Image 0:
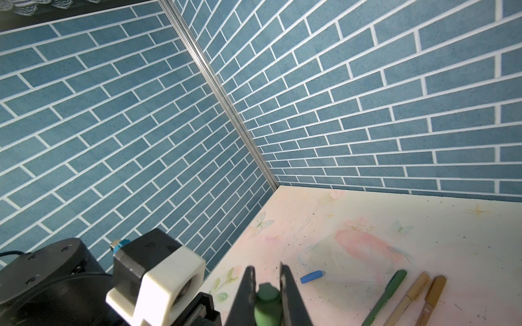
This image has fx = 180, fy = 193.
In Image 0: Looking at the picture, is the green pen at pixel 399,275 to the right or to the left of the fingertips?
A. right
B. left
A. right
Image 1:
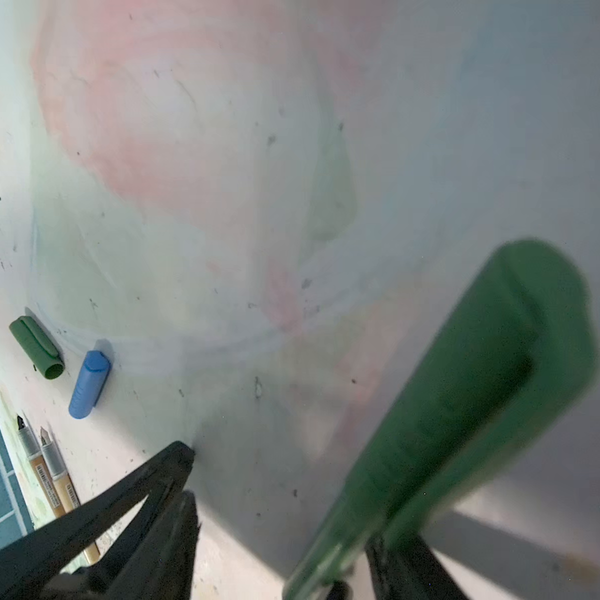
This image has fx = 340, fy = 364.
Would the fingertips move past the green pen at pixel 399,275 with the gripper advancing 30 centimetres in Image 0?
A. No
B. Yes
B. Yes
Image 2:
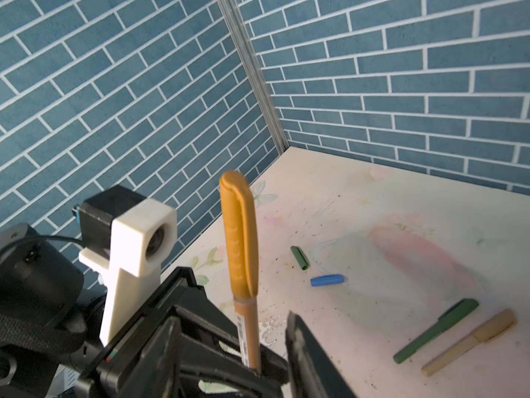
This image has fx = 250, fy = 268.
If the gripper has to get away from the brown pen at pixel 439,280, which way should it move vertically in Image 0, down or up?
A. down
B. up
B. up
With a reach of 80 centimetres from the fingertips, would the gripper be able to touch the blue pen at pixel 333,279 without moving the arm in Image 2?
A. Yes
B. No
A. Yes
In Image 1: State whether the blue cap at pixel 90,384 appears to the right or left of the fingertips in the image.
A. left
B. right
A. left
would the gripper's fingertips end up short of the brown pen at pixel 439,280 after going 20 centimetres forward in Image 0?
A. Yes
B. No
B. No
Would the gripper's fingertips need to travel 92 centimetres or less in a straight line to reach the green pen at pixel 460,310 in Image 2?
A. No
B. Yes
B. Yes
